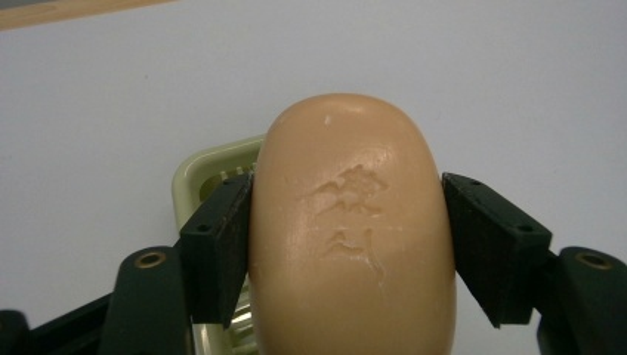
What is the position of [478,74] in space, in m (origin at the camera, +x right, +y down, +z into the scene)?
(0.130, -0.082, 0.253)

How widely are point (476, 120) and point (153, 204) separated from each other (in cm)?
22.3

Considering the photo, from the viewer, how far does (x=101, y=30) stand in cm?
26.7

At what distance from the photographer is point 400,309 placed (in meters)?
0.073

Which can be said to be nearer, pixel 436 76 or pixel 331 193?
pixel 331 193

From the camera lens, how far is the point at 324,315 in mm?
72

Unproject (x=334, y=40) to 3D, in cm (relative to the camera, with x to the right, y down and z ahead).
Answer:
(1.8, -11.5, 26.9)

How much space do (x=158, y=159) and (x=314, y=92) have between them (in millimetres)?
116

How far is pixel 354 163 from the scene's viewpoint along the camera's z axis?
0.276 ft

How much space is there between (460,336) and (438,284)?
0.342 ft

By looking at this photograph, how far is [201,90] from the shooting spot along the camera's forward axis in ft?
0.772

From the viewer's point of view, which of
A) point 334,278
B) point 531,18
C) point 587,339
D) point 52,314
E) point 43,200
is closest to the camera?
point 587,339

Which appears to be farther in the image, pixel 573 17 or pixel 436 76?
pixel 573 17

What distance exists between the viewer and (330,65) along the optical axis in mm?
253

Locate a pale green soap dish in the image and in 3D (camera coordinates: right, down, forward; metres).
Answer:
(198, 172), at (-0.060, -0.003, 0.167)

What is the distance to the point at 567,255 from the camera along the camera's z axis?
65 millimetres

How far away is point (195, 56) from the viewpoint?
25.3 centimetres

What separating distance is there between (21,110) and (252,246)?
9.44 inches
